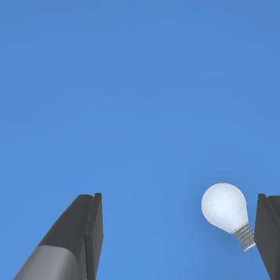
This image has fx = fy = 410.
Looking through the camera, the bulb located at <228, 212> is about 22 cm away.
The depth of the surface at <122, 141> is 26 cm.
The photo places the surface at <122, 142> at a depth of 26 cm.
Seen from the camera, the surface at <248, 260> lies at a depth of 23 cm.
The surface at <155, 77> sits 28 cm from the camera.
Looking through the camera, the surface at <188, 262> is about 23 cm away.
